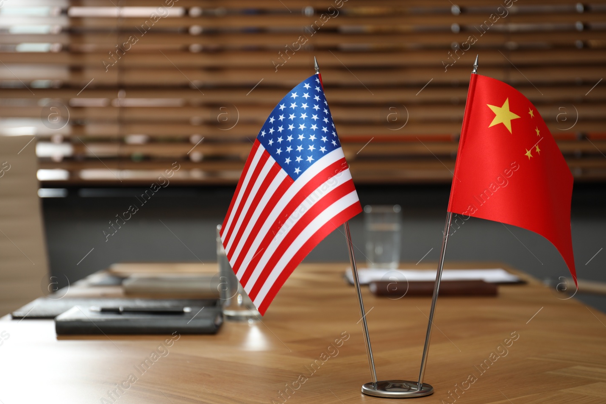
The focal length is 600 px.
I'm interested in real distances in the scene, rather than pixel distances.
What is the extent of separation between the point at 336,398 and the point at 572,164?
2.26 metres

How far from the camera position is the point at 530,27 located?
2.65 m

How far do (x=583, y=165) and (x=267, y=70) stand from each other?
4.68ft

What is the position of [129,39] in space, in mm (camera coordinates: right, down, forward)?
(-761, -710, 2616)

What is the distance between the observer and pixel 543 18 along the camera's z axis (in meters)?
2.59

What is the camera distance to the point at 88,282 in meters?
1.50

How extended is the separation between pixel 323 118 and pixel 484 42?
2.15 meters

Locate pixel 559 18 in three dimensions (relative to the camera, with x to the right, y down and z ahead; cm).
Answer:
(112, -80, 258)

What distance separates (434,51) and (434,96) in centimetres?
20

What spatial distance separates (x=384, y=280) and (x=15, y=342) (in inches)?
30.3

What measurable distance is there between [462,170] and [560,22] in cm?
225

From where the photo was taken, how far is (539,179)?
67 centimetres

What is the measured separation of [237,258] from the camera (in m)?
0.80

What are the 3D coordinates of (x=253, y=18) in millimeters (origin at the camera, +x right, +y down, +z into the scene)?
(-219, -804, 2620)

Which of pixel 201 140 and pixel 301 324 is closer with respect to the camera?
pixel 301 324

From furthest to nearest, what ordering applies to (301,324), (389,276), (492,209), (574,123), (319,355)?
(574,123), (389,276), (301,324), (319,355), (492,209)

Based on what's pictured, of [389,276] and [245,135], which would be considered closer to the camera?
[389,276]

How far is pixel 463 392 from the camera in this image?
668 millimetres

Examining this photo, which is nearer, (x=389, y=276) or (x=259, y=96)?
(x=389, y=276)

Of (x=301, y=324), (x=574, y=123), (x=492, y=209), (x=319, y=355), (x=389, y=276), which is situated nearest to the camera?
(x=492, y=209)

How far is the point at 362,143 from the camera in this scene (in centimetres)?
261

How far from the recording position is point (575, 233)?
261 cm

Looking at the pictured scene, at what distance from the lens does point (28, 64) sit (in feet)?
8.61
